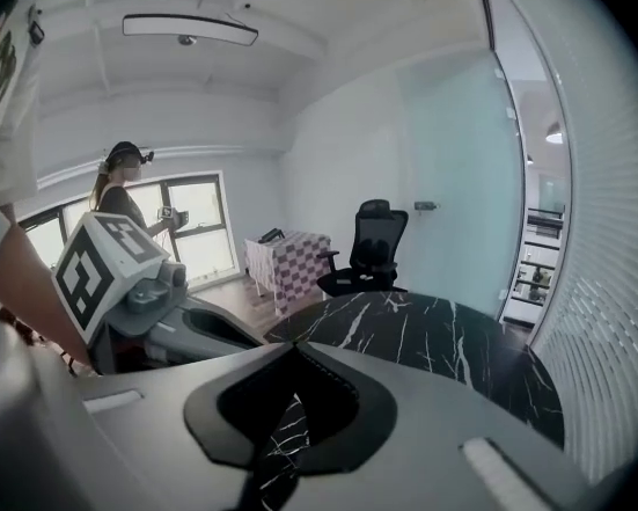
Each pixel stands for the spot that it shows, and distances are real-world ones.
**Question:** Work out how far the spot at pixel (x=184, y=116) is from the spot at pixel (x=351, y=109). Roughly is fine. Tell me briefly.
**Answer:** Estimated: 2.3 metres.

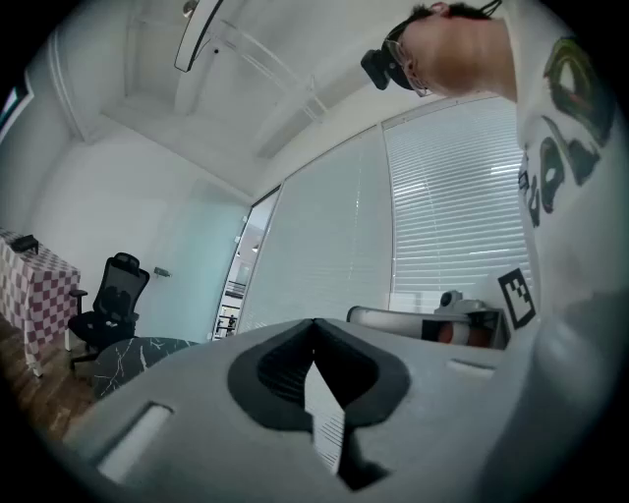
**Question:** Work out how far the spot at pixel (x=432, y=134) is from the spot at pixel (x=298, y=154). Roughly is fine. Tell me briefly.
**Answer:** Estimated: 1.5 metres.

